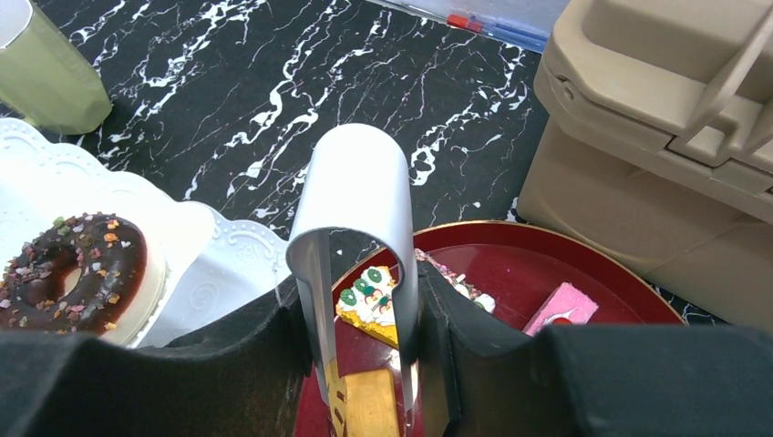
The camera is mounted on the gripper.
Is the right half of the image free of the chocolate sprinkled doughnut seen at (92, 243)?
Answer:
Yes
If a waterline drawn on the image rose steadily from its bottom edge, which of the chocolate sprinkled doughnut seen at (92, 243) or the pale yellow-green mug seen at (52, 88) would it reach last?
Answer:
The pale yellow-green mug
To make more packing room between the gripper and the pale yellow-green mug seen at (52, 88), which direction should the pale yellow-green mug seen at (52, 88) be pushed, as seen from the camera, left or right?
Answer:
Left
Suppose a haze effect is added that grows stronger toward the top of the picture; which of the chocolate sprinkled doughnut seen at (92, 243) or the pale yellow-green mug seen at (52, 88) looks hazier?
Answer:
The pale yellow-green mug
